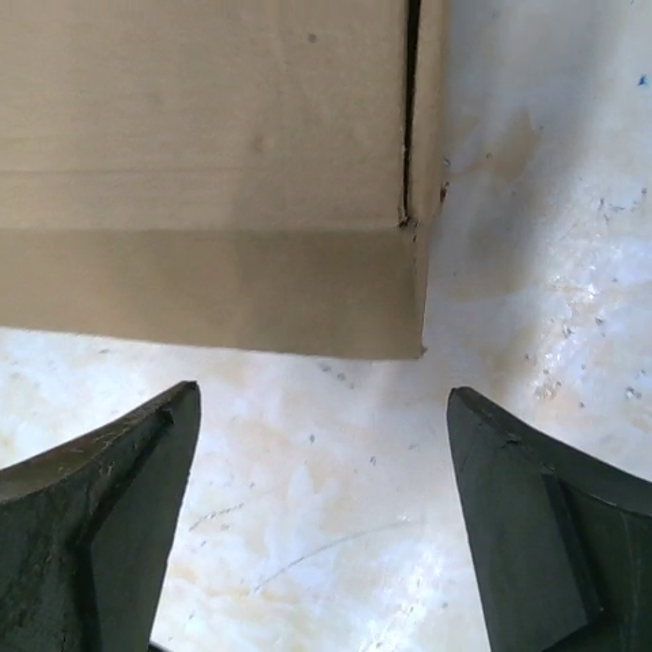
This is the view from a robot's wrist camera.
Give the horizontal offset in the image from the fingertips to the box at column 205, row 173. 0.9 inches to the left
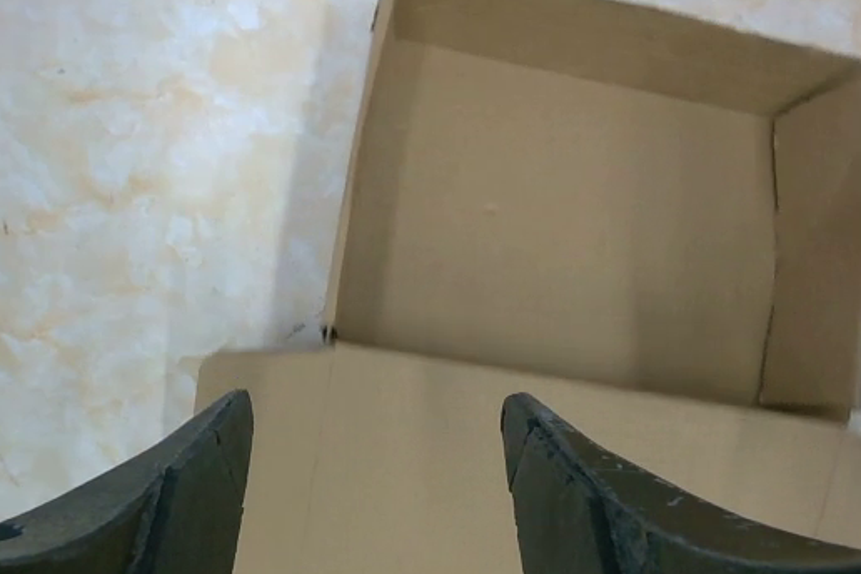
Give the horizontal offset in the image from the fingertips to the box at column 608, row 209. 5.1 inches to the right
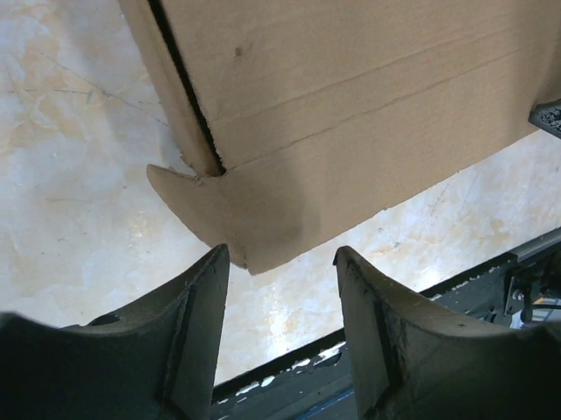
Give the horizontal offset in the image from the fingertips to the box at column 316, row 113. 0.5 inches to the right
